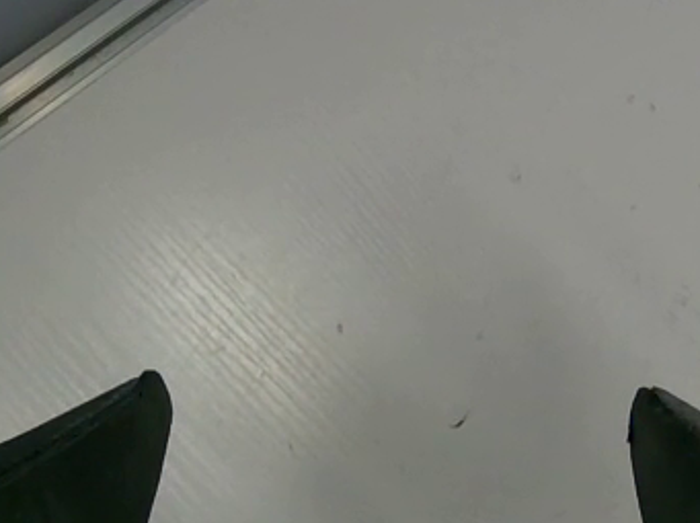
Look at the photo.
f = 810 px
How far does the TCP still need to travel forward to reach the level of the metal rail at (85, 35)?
Along the gripper's pointing direction, the metal rail at (85, 35) lies ahead of the fingertips by 25.0 cm.
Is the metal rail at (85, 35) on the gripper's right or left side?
To bring the tool in line with the metal rail at (85, 35), nudge it left.
